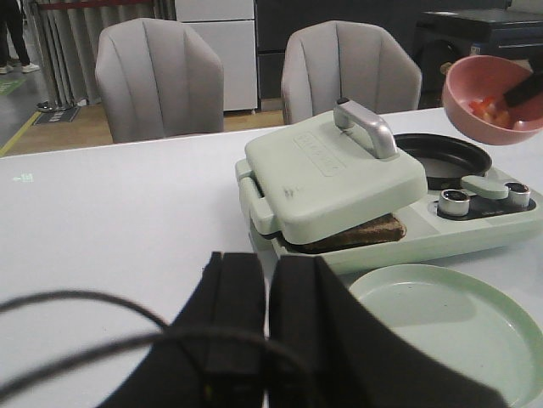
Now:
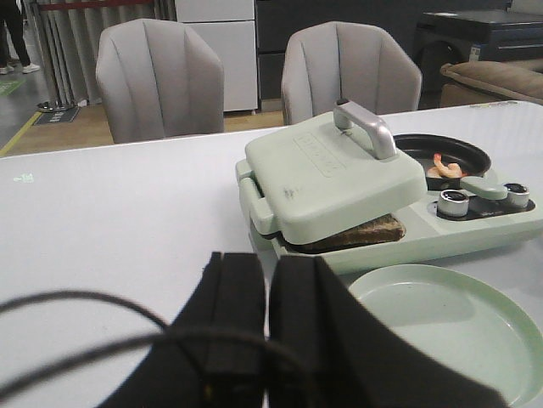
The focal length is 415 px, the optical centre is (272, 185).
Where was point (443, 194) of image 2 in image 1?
[443, 193]
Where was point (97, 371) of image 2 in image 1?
[97, 372]
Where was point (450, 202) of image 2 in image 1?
[451, 202]
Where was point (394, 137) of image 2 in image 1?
[395, 136]
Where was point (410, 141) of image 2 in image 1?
[410, 140]
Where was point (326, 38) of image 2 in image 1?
[326, 37]
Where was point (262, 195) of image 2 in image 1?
[262, 195]
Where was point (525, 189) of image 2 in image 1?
[526, 189]
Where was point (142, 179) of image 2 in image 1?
[142, 179]
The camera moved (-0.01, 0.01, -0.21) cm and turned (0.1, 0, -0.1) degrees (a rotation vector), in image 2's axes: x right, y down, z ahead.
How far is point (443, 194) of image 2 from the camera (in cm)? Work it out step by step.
Same point in image 1: (443, 193)
Lens distortion: small
Corrected for the turn = (443, 193) rotated by (-0.1, 0, 0.1) degrees = (443, 194)
Parallax in x = 443 - 443 = 0 px, too small to triangulate
Depth ~ 50.6 cm
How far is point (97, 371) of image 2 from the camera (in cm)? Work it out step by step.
Same point in image 1: (97, 372)
Lens distortion: small
Corrected for the turn = (97, 372) rotated by (-0.1, 0, 0.1) degrees = (97, 373)
Parallax in y = 373 - 371 = 2 px, too small to triangulate
Depth ~ 38.7 cm
